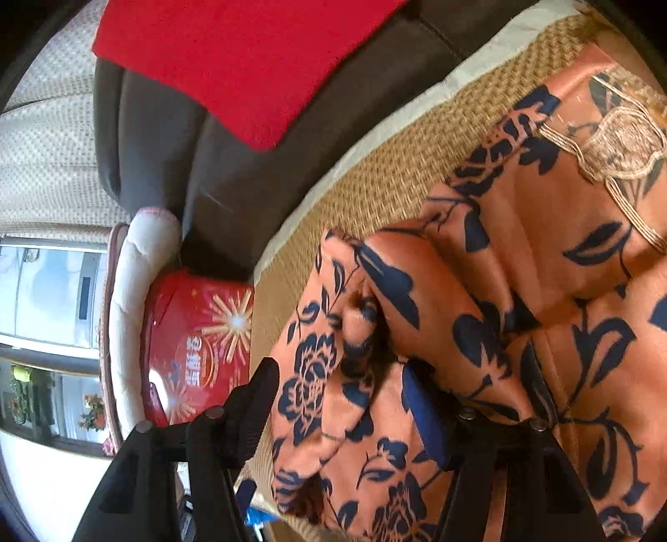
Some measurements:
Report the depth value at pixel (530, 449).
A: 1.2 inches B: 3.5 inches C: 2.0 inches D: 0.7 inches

C: 2.0 inches

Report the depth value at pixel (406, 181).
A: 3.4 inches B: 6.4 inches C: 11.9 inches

B: 6.4 inches

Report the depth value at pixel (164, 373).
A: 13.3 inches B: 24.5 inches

A: 13.3 inches

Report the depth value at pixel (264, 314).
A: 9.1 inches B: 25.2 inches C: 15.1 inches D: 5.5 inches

C: 15.1 inches

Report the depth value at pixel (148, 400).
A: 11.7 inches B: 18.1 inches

A: 11.7 inches

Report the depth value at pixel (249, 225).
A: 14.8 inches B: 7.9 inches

A: 14.8 inches

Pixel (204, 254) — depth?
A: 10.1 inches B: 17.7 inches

B: 17.7 inches

